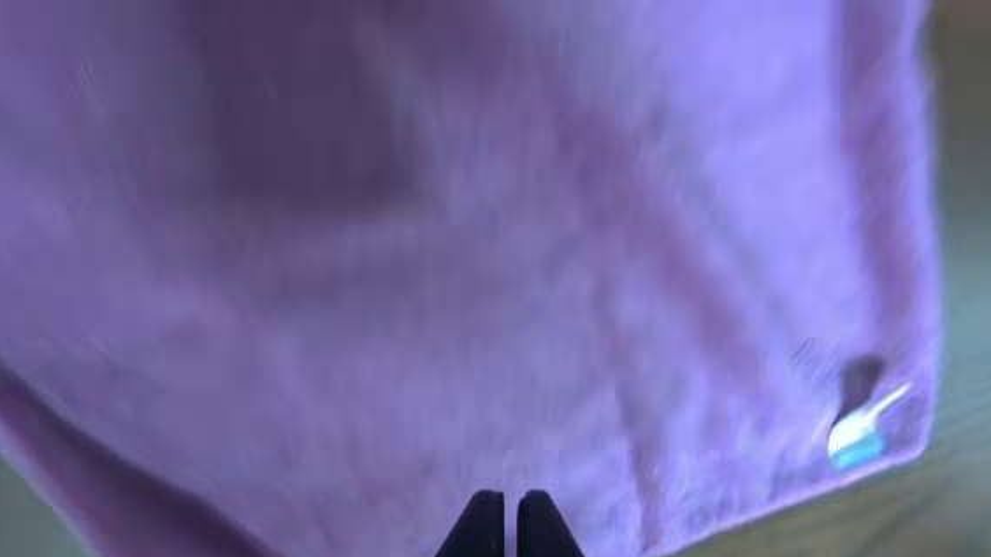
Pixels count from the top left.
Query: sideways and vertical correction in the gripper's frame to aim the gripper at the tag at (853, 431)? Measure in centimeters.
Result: Move 13.7 centimetres to the right and 6.6 centimetres down.
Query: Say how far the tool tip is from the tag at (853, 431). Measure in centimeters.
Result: Close to 18.7 centimetres.
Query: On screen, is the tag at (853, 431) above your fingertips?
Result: Yes.
